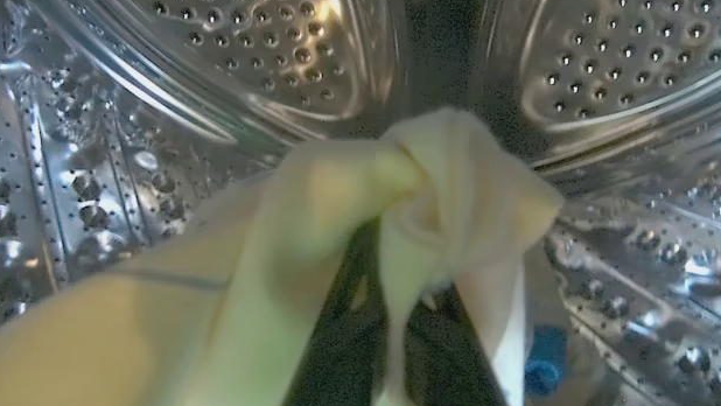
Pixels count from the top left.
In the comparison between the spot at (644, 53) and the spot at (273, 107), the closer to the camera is the spot at (644, 53).
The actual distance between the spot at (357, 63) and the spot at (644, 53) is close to seven inches.
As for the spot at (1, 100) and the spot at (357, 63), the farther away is the spot at (357, 63).
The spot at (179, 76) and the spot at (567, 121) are ten inches apart.
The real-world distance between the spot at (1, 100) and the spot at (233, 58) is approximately five inches.
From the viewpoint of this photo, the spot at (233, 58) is fourteen inches away.
